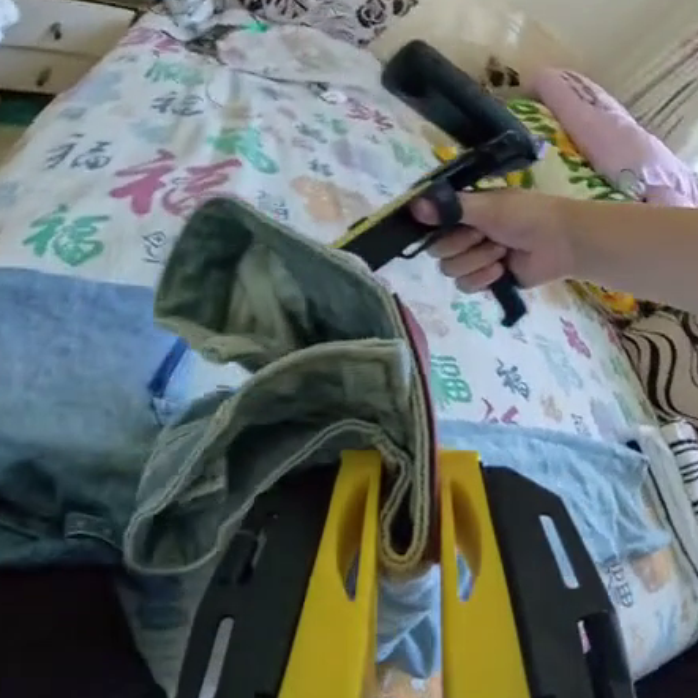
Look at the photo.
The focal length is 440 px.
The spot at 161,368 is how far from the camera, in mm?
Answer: 387 millimeters.
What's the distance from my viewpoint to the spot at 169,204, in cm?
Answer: 61.7 centimeters.
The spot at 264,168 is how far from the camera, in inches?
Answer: 32.0 inches.
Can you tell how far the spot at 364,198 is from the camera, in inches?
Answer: 36.3 inches.
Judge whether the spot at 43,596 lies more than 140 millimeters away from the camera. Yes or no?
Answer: Yes.
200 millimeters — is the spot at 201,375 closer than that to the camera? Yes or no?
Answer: No.
